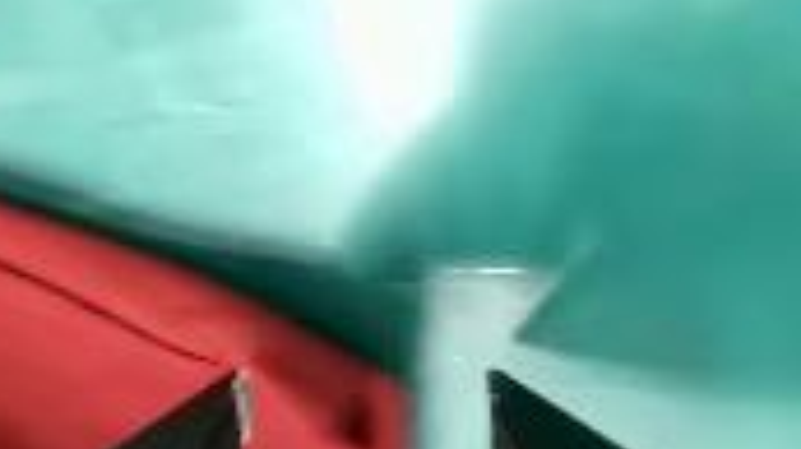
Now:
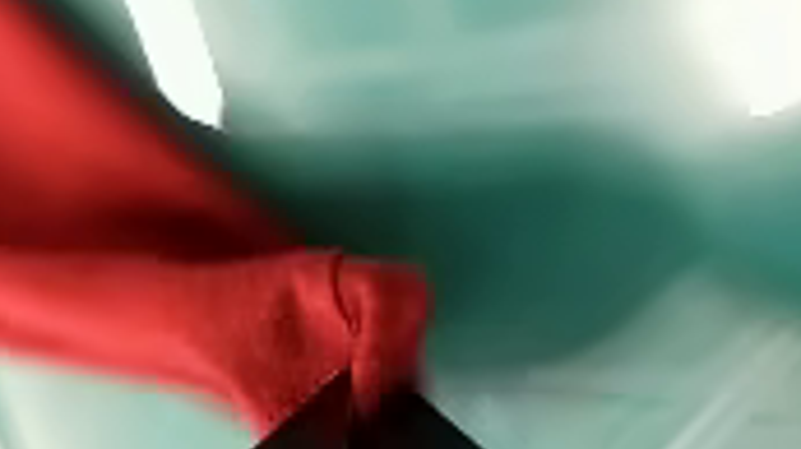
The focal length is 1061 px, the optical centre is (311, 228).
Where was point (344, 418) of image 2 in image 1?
on the gripper
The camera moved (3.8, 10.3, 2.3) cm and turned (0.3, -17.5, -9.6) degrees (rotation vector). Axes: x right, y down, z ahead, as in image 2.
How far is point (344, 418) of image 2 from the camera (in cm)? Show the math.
Match in image 1: it moves with the camera, so can't triangulate
Depth ≈ 14.5 cm
